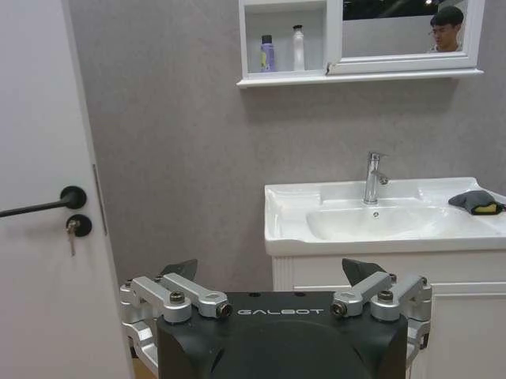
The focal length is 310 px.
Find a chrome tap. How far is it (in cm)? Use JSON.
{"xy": [375, 175], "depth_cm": 111.8}
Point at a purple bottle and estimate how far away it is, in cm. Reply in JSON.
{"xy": [267, 63], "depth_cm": 104.1}
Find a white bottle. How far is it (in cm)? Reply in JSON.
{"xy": [299, 66], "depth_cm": 104.8}
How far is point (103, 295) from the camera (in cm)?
74.0
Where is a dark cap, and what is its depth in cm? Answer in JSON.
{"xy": [451, 15], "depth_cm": 98.0}
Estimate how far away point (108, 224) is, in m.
1.276
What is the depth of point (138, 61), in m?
1.125
